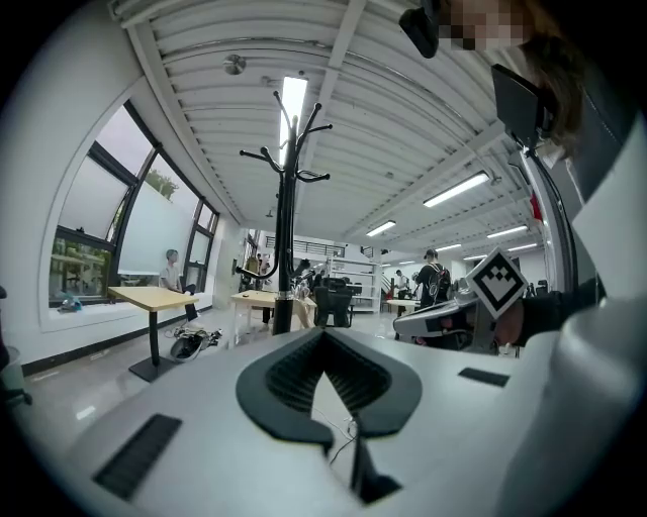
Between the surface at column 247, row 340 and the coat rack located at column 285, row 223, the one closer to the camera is the coat rack located at column 285, row 223.
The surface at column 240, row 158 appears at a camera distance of 7.0 ft.
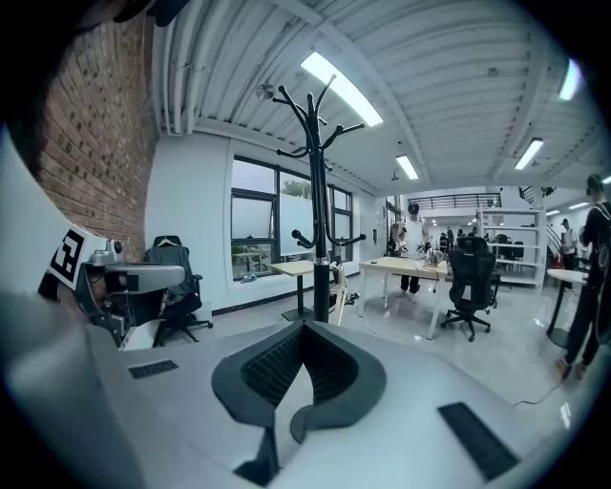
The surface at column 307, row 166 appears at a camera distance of 9.4 ft.
